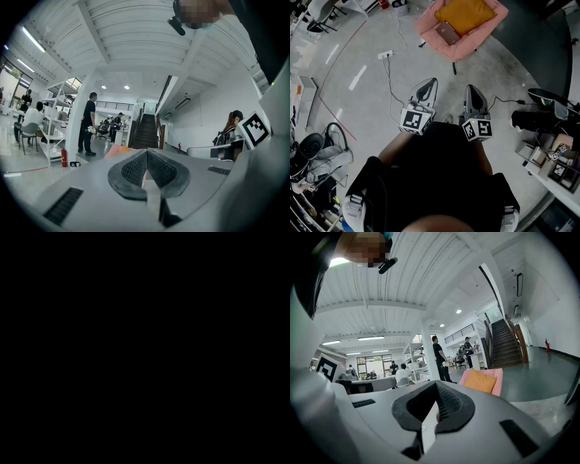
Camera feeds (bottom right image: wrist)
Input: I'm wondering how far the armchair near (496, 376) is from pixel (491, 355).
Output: That's roughly 2.65 m.
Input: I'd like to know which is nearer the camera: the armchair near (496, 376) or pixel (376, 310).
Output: Should be the armchair near (496, 376).
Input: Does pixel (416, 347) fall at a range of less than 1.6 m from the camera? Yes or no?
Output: no
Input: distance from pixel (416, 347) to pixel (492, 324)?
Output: Looks like 6.33 m.
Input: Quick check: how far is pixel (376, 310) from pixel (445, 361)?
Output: It's about 2.65 m.
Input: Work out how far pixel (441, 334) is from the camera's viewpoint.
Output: I'd say 8.94 m.
